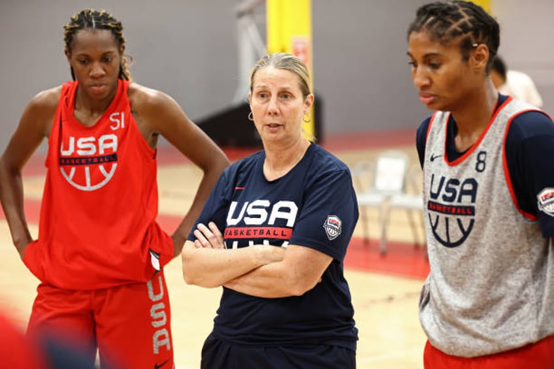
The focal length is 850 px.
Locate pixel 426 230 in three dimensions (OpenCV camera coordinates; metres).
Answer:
(0.41, 0.13, 2.37)

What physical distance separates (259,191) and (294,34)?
11.2 m

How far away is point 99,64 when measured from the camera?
10.7ft

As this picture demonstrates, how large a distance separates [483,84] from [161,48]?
18354 mm

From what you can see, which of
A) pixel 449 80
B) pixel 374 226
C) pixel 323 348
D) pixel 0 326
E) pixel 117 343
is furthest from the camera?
pixel 374 226

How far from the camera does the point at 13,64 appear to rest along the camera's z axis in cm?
1800

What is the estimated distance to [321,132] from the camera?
18859 mm

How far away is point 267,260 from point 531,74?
13510mm

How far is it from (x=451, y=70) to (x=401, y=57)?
22312mm

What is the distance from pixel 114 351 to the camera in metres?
3.04

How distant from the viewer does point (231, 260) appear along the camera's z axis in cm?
264

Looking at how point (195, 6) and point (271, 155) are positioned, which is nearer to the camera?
point (271, 155)

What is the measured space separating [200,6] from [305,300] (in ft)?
60.8

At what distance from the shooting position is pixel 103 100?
3.34 meters

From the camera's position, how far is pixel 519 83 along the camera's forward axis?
7969 millimetres

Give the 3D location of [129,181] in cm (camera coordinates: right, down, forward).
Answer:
(-57, -1, 328)

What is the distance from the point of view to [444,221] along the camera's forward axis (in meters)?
2.22

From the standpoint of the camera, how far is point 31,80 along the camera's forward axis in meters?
18.2

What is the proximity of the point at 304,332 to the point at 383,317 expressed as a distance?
12.6 ft

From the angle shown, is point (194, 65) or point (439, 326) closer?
point (439, 326)

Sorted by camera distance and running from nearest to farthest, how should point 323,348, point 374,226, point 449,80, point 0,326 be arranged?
point 0,326 → point 449,80 → point 323,348 → point 374,226

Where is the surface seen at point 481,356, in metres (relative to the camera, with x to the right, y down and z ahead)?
(0.52, 0.44, 2.18)

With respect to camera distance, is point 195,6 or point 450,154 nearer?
point 450,154
